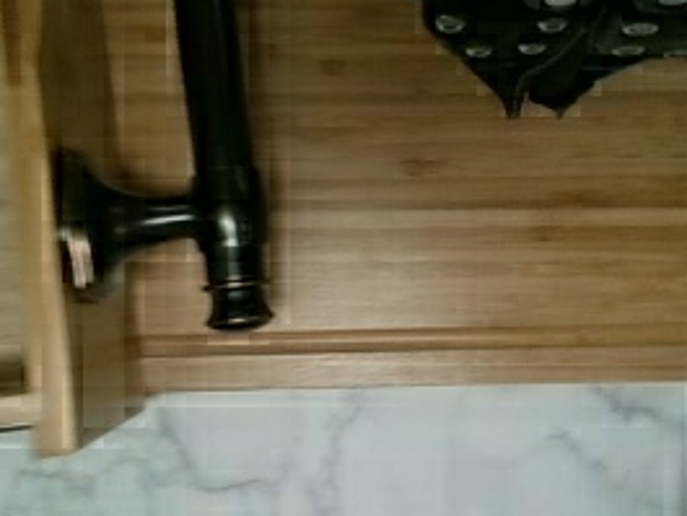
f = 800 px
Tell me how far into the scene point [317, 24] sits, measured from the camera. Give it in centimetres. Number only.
35.1
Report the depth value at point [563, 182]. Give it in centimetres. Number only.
34.9
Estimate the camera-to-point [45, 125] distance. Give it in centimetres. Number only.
25.8
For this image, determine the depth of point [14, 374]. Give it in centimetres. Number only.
34.0
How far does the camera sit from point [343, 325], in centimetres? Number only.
34.7
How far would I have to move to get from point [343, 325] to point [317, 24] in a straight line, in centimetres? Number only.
13.2
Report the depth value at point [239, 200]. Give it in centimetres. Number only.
28.4
